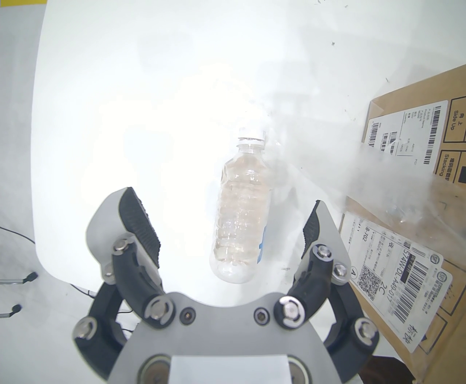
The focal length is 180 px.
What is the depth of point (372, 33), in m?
0.188
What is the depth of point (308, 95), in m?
0.211
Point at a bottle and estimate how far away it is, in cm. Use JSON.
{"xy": [246, 186], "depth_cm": 18.1}
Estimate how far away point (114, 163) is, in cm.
24.7
